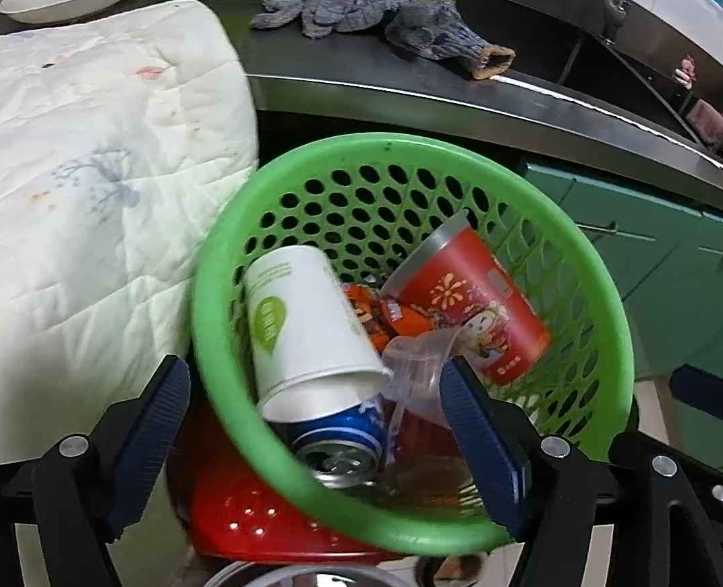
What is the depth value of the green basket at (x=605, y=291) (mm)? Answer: Approximately 252 mm.
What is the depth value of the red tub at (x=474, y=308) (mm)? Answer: Approximately 273 mm.
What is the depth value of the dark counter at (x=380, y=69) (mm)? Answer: Approximately 294 mm.
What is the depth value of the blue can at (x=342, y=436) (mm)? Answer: Approximately 238 mm.
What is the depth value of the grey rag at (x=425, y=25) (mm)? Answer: Approximately 294 mm.
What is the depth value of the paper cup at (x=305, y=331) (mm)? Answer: Approximately 198 mm.
